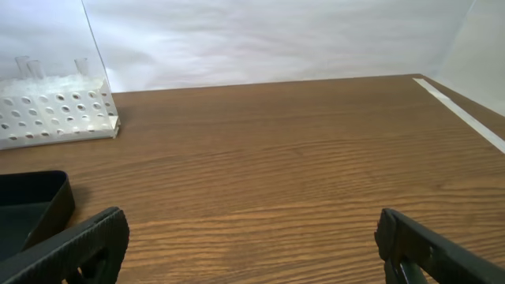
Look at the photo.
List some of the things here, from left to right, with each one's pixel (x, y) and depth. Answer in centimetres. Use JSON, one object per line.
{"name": "clear test tube", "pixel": [21, 62], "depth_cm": 51.5}
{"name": "black tray", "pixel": [35, 207], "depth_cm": 30.4}
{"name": "clear test tube", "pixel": [35, 67], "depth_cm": 52.5}
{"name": "white test tube rack", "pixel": [36, 108], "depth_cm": 38.0}
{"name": "clear test tube", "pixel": [81, 64], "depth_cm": 53.3}

